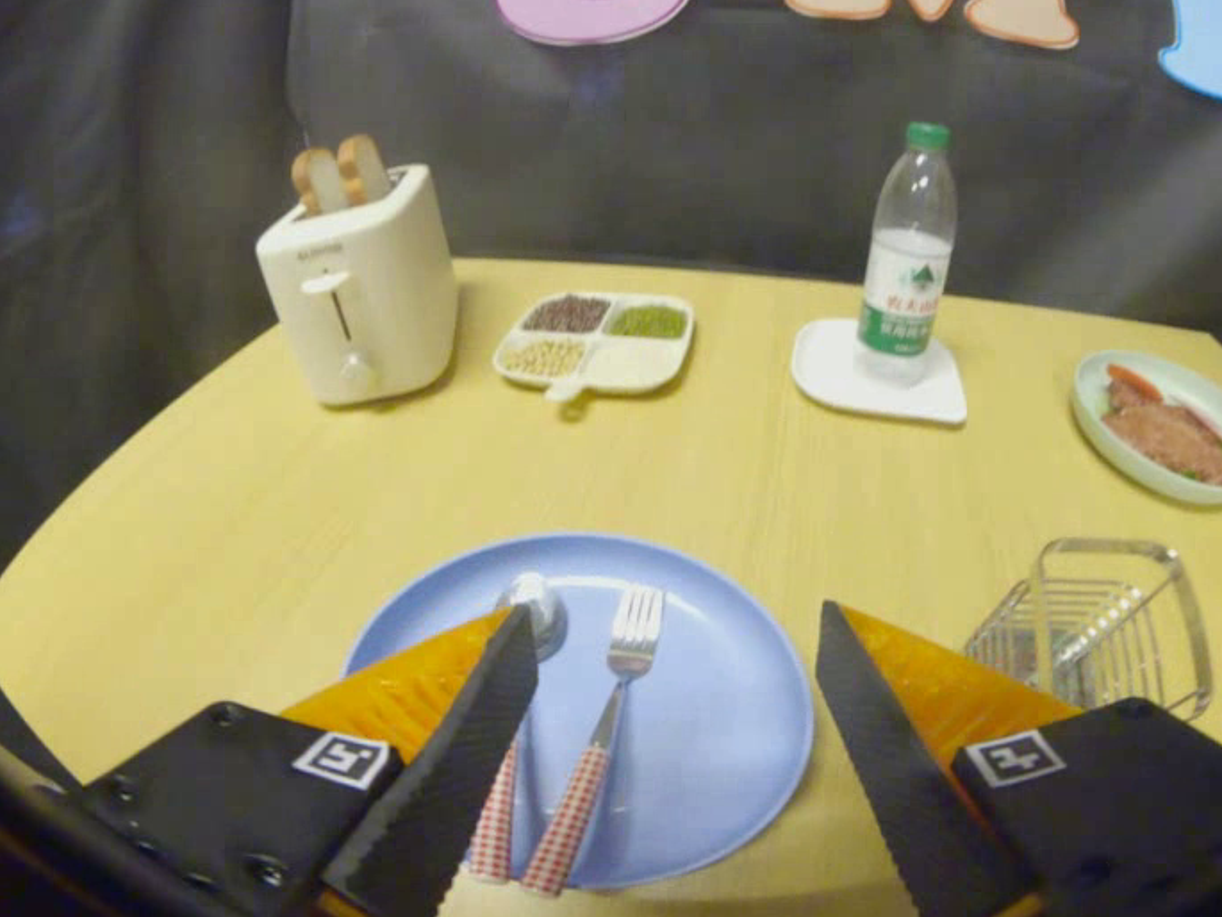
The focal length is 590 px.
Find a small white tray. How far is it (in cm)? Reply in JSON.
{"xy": [630, 366], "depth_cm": 47.0}
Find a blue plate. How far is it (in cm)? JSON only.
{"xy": [718, 723], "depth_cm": 21.9}
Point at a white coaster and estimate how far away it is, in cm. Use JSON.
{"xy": [932, 402], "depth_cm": 44.0}
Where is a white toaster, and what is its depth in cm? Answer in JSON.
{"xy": [361, 277], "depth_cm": 37.7}
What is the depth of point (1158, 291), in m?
0.584
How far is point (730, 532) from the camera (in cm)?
33.3
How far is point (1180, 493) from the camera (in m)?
0.305
